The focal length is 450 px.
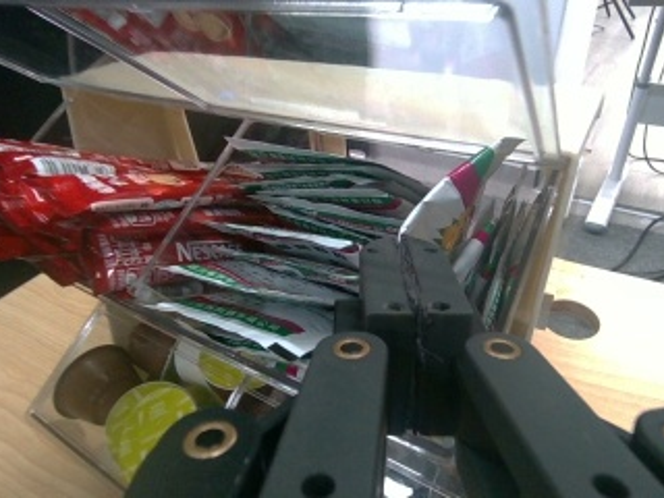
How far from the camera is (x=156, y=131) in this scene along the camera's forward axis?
1.011ft

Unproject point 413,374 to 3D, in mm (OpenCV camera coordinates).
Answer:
(15, 23, 82)

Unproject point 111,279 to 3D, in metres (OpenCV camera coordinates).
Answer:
(-0.081, 0.011, 0.170)

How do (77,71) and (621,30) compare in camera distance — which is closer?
(77,71)

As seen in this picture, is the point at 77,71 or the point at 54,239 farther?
the point at 77,71

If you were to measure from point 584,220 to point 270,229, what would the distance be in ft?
5.470

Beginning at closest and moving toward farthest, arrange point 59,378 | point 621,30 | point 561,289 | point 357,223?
1. point 357,223
2. point 59,378
3. point 561,289
4. point 621,30

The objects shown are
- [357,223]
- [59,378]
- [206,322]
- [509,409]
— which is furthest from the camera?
[59,378]

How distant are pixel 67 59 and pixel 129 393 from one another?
193 millimetres

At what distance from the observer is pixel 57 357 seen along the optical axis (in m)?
0.435

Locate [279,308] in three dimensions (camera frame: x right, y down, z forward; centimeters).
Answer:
(-1.9, 2.1, 16.4)

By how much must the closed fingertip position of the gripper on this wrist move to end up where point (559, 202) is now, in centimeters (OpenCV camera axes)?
(5.2, -2.0, 1.9)

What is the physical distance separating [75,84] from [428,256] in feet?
0.744

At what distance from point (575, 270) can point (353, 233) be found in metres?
0.364

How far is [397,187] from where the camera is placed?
172 millimetres

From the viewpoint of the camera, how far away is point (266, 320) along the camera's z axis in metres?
0.160

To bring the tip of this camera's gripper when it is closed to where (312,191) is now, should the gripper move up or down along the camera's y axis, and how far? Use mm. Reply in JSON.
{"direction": "up", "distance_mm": 29}

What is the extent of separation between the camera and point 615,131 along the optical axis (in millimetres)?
2029

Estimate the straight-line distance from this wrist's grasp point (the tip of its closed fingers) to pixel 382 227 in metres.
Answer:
0.068

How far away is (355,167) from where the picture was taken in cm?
17.0

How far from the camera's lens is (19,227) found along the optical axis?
0.603ft

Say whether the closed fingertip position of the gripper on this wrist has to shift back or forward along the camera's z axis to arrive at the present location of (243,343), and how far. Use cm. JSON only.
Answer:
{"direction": "forward", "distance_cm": 4.1}

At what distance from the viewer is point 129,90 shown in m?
0.220

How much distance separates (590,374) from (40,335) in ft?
1.672

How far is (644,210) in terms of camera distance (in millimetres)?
1556

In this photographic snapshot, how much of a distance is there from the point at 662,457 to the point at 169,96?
216 millimetres

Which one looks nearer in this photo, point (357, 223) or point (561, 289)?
point (357, 223)
